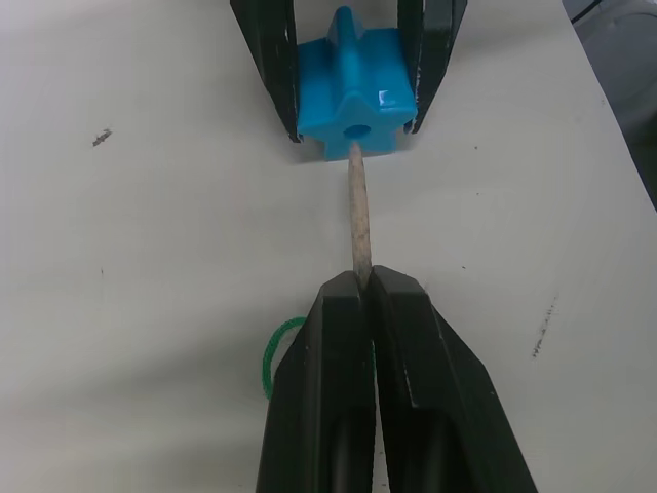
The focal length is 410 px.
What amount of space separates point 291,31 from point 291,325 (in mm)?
77

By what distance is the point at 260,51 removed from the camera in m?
0.11

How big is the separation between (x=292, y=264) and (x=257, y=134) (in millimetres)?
48

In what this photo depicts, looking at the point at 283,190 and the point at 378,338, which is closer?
the point at 378,338

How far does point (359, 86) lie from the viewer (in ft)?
0.35

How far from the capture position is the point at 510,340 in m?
0.11

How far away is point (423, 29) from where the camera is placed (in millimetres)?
101

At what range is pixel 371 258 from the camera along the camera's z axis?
114 millimetres

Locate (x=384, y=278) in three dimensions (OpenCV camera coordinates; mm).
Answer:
(12, 7, 86)

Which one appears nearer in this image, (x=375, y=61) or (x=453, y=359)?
(x=453, y=359)

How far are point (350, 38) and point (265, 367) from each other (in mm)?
93

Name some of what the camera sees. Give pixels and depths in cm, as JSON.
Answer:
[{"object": "blue block", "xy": [353, 92], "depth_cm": 10.5}]

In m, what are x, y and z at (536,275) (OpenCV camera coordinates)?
(0.058, 0.009, 0.111)

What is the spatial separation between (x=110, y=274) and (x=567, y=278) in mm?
136

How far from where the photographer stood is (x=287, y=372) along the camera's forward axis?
6.6 cm

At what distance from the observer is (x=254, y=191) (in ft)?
0.42

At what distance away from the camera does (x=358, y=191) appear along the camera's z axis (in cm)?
11.8
